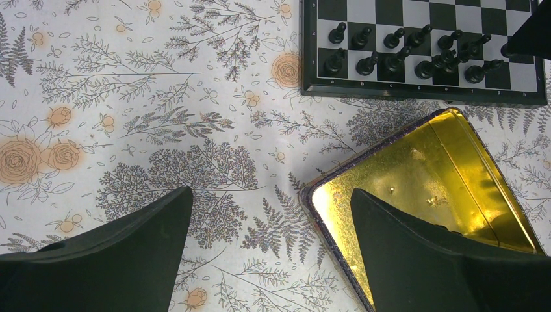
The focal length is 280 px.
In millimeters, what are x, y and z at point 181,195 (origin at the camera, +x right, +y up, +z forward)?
(-45, -17, 131)

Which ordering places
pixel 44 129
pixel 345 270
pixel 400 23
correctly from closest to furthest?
pixel 345 270 → pixel 44 129 → pixel 400 23

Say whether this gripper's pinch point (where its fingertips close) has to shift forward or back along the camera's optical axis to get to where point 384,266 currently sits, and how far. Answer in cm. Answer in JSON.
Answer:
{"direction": "back", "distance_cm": 4.5}

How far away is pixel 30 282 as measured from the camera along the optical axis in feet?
0.167

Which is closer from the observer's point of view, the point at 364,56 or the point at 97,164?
the point at 97,164

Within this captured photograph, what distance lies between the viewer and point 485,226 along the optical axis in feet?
0.997

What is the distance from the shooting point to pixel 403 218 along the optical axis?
0.100 metres

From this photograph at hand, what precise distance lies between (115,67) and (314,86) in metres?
0.203

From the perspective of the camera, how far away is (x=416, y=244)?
8.2 centimetres

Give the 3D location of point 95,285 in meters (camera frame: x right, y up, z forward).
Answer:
(-0.045, -0.031, 0.068)

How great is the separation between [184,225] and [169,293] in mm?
31

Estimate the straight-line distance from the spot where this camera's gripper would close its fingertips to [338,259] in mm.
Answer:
127

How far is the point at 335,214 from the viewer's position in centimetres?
28.7

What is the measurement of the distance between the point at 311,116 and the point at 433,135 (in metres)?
0.137

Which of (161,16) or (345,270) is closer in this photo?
(345,270)

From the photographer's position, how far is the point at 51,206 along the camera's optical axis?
261mm

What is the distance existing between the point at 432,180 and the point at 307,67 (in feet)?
0.598

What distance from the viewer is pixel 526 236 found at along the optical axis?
266 mm

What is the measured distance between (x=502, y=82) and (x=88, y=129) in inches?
17.43

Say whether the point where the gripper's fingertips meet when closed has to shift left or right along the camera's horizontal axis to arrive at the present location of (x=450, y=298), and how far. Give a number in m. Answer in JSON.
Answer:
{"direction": "right", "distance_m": 0.044}

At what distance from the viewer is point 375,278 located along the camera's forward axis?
0.114m

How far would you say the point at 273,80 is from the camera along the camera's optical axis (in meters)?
0.297

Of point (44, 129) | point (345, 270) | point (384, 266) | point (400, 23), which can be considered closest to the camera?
point (384, 266)

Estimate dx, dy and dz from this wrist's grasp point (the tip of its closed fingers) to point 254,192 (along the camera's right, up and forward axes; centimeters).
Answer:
(-2.1, -1.5, 13.4)

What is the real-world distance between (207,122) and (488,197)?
30.1 centimetres

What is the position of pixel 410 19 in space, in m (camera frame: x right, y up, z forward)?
(0.146, 0.153, 0.303)

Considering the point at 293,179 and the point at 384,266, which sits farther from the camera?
the point at 293,179
